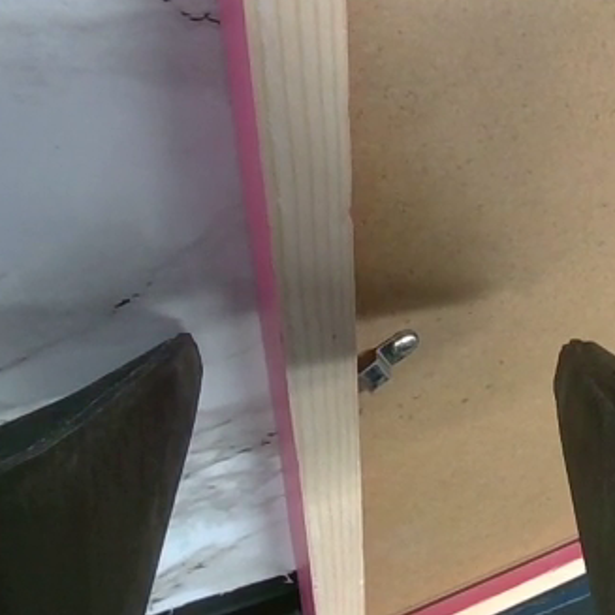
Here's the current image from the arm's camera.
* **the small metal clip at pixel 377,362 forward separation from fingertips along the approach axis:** 0.9 centimeters.
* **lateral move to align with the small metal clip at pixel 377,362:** Left by 0.2 centimeters.
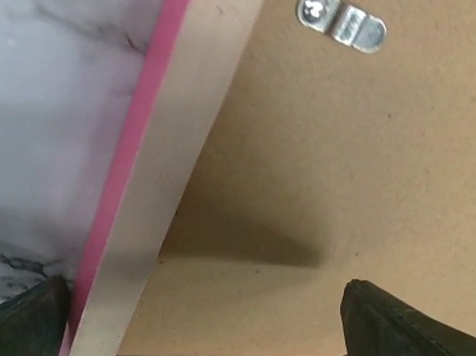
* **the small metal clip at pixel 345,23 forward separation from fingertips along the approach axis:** 3.4 centimeters.
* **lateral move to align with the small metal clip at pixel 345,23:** Right by 3.5 centimeters.
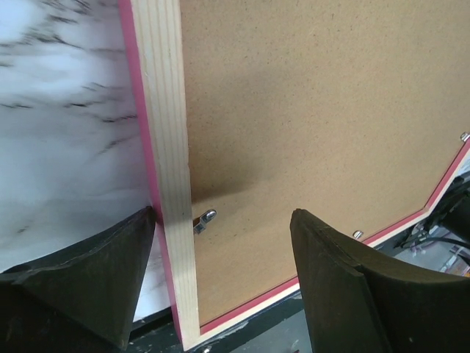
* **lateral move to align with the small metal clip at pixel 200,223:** Left by 1.5 centimeters.
